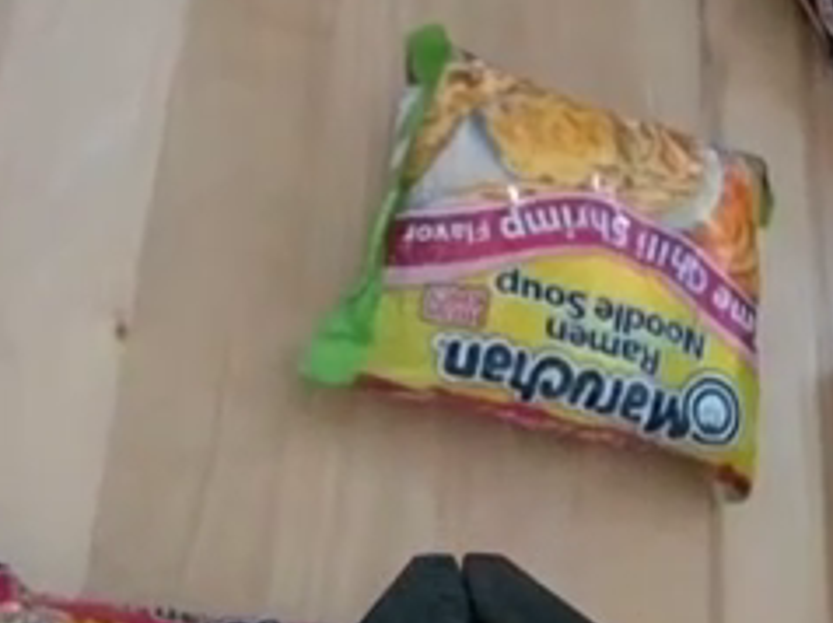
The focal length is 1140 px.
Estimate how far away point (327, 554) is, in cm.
30.4
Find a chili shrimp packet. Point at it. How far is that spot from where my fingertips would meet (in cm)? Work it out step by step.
Where the fingertips would meet: pixel (482, 612), depth ≈ 11.0 cm
Chili shrimp packet: pixel (551, 302), depth ≈ 31.2 cm
Forward = object depth - fingertip depth = 31.2 - 11.0 = 20.2 cm
Right of the fingertips ≈ 3.8 cm
Down from the fingertips ≈ -5.0 cm
Distance = √(forward² + right² + down²) = √(20.2² + 3.8² + (-5.0)²) = 21.2 cm
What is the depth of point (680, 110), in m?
0.41
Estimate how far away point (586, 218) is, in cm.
32.2
